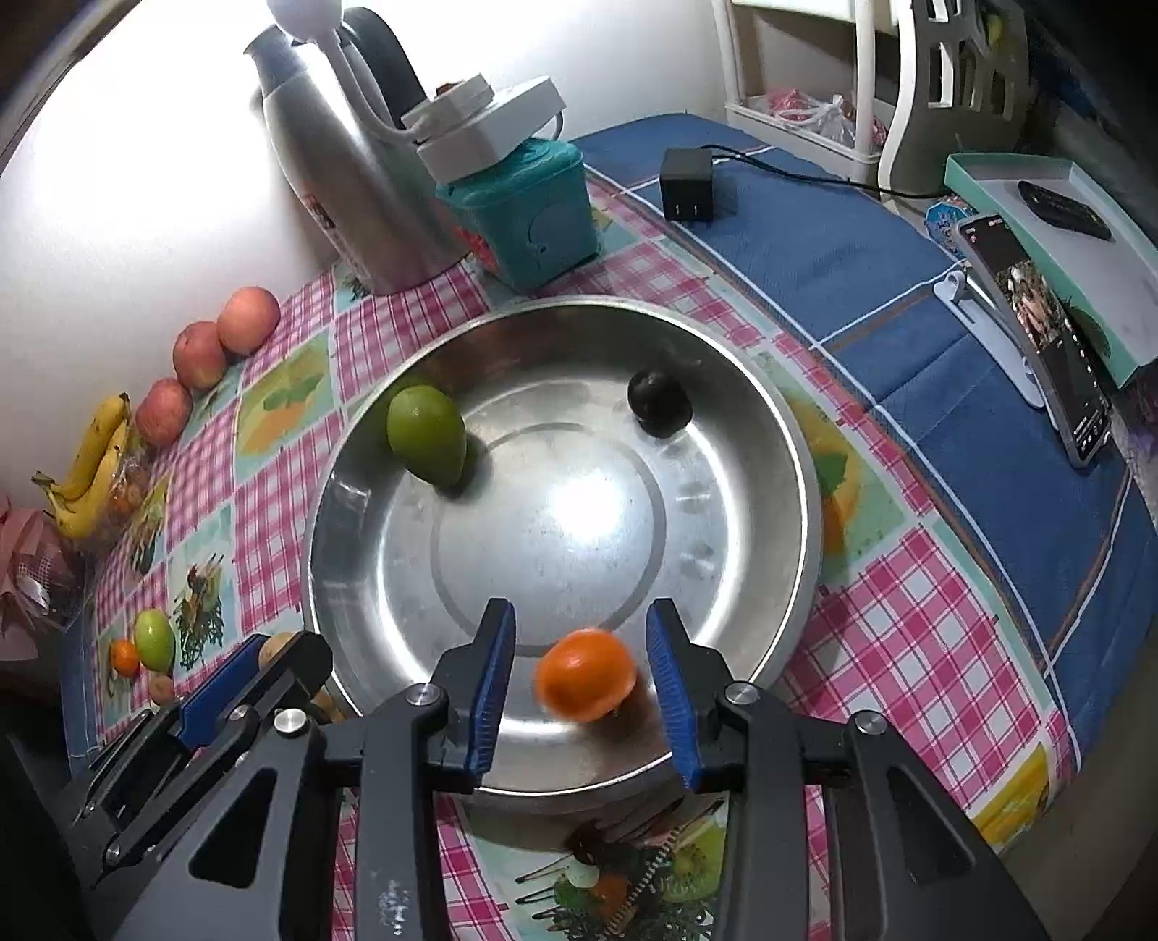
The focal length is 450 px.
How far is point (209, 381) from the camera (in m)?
0.351
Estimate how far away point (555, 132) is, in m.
0.377
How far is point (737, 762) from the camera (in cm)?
6.1
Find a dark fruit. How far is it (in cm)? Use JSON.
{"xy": [661, 406], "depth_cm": 20.0}
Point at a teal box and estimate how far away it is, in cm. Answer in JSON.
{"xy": [525, 211], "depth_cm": 21.7}
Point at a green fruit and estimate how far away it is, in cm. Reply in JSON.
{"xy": [424, 423], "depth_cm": 20.3}
